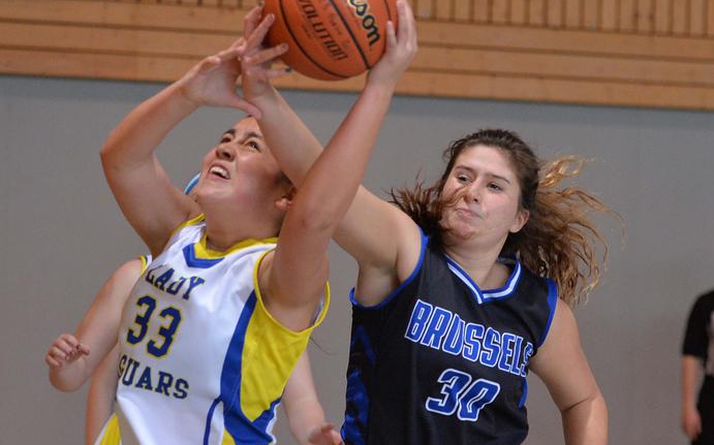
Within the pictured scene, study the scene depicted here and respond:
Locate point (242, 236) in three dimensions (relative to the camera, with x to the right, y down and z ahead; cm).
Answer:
(-30, 4, 545)

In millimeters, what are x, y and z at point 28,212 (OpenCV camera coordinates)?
(-1993, -63, 12686)

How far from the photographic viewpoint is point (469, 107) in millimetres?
13538

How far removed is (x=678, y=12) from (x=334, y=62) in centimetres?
954

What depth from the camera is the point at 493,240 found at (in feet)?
20.6

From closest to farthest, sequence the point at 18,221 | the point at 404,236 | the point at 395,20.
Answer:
the point at 395,20 → the point at 404,236 → the point at 18,221

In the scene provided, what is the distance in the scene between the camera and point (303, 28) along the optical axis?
4714mm

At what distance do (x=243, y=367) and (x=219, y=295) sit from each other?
0.18m

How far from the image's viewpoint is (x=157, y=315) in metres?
5.13

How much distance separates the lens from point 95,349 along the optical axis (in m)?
6.15

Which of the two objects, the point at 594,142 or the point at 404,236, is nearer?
the point at 404,236

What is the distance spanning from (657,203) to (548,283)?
24.8ft

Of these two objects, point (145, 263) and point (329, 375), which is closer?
point (145, 263)

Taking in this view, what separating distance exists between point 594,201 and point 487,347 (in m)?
1.20

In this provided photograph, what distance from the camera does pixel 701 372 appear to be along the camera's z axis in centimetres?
1391

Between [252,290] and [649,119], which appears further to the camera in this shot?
[649,119]

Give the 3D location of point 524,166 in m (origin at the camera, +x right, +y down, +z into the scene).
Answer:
(0.51, -0.17, 6.41)

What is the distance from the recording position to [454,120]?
13473 mm

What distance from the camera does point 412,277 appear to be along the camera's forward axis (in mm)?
5879

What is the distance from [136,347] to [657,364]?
29.7ft

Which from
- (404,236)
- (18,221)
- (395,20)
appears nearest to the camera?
(395,20)

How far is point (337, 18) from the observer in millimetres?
4727

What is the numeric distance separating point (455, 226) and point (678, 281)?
802 centimetres
